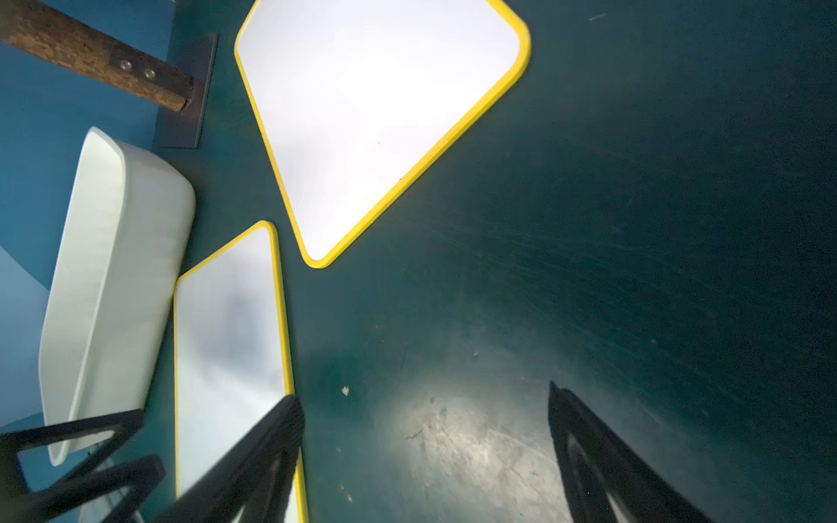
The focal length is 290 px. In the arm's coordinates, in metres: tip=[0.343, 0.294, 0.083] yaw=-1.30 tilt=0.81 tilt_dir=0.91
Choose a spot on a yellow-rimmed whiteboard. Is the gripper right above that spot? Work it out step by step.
Yellow-rimmed whiteboard: at (373, 79)
Going straight down, the gripper lands at: (491, 370)
Error right in the image ≈ -0.083 m
Error up in the image ≈ 0.186 m
Image right, in the arm's axes = (cos(yaw), sin(yaw)) = (cos(-1.30), sin(-1.30)) = (0.267, -0.964)
Image up, in the arm's axes = (-sin(yaw), cos(yaw)) = (0.964, 0.267)
Move = error right * image right + error up * image up = -0.083 * (0.267, -0.964) + 0.186 * (0.964, 0.267) = (0.157, 0.130) m
Goal = tip + move = (0.343, 0.294) + (0.157, 0.130) = (0.500, 0.424) m
Distance to move = sqrt(0.157^2 + 0.130^2) = 0.204 m
Lined up (within 0.02 m)? 0.204 >= 0.02, so no
